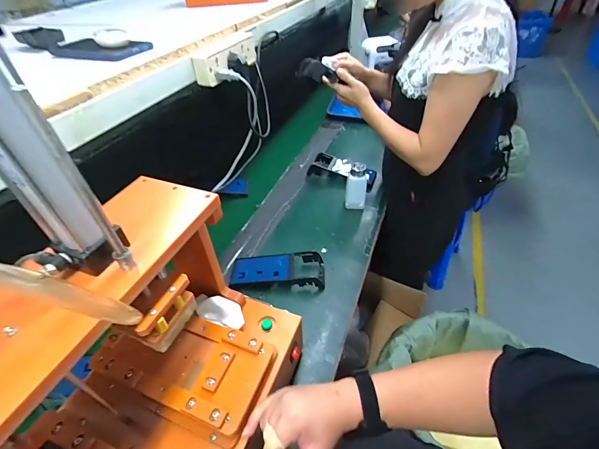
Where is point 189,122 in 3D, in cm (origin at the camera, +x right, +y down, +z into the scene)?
(-60.3, -56.0, 172.4)

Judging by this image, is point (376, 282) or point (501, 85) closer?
point (501, 85)

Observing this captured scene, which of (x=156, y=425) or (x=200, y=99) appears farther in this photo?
(x=200, y=99)

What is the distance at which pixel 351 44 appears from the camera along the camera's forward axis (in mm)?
1459

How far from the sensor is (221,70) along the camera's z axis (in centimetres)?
56.1

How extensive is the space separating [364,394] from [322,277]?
0.338 metres

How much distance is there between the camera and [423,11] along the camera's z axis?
0.702 m

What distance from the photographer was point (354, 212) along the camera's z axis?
90.1 cm

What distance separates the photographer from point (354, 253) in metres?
0.784

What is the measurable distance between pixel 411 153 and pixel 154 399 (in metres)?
0.670

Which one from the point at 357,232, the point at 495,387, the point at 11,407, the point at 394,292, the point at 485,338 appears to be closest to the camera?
the point at 11,407

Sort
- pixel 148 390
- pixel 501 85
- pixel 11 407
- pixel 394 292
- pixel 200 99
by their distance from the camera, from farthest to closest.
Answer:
pixel 200 99 → pixel 394 292 → pixel 501 85 → pixel 148 390 → pixel 11 407

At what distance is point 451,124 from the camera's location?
25.91 inches

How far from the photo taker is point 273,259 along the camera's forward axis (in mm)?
741

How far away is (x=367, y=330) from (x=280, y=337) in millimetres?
811

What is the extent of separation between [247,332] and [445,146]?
549mm

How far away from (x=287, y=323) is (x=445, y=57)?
573mm

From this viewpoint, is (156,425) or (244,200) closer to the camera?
(156,425)

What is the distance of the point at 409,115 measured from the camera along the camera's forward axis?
0.731 metres

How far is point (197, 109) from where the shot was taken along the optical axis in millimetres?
1722

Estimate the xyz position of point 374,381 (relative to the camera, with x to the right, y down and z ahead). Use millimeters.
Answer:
(100, 208, 418)

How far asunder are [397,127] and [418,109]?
0.185ft

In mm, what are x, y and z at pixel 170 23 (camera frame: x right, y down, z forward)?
(-360, -562, 881)
